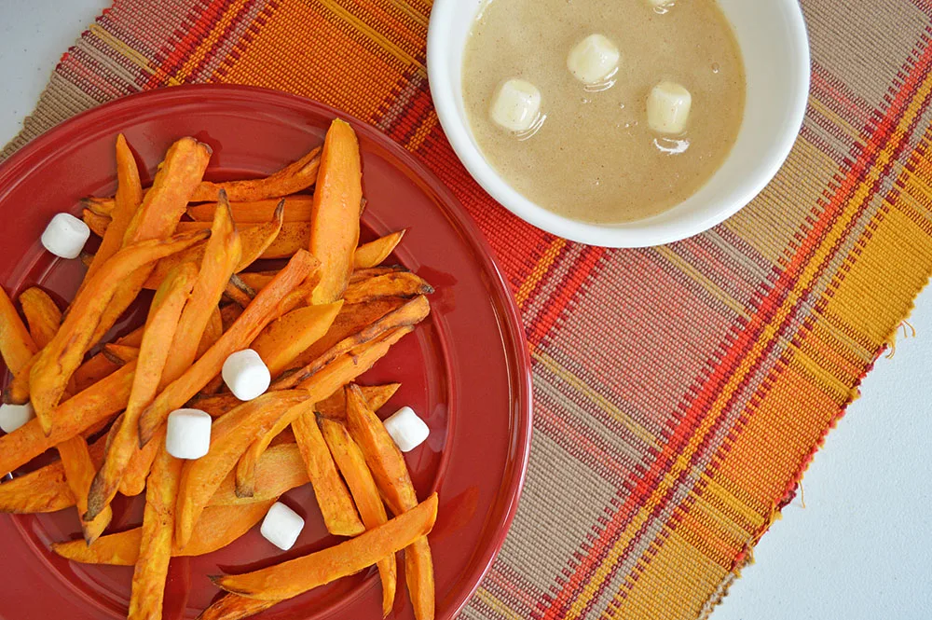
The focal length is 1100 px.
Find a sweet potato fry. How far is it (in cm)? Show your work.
Position in the image: (143, 382)
Edge pixels: (92, 516), (185, 263)
Size in the image = √((185 − 92)² + (516 − 263)²) = 270 px
True size ≈ 10.0 cm
Distance from the camera = focal length × true size ÷ size in the image = 1100 × 10.0 ÷ 270 = 40.7 cm
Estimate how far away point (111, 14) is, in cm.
48.4
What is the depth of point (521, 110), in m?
0.434
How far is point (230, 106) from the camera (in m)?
0.454
